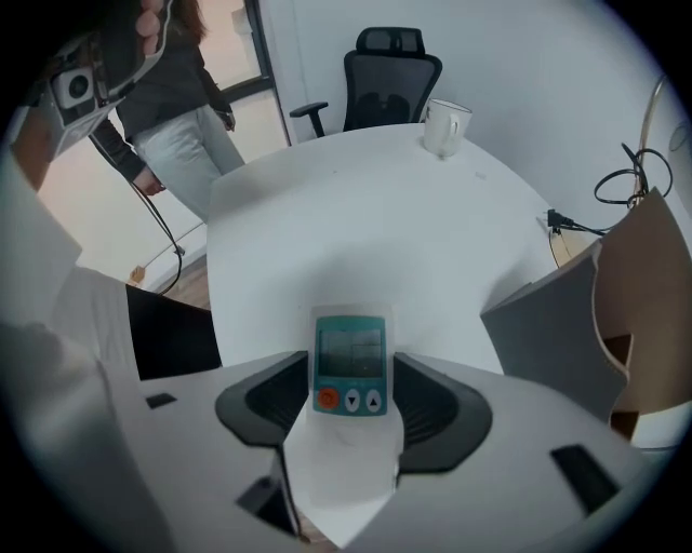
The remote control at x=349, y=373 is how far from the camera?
9.7 cm
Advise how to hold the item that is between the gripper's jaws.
Grip its sides gently, avoiding the screen and buttons.
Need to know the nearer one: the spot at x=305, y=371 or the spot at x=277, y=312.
the spot at x=305, y=371
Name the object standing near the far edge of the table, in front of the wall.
A white mug
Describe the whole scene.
A gripper holds a small white device with a teal panel, a screen and three buttons over a white table. A white mug stands at the table's far side, with a black mesh office chair behind it and an open cardboard box at the right. A person in a dark top and light trousers stands at the left, near some cables.
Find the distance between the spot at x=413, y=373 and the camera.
8.0 cm
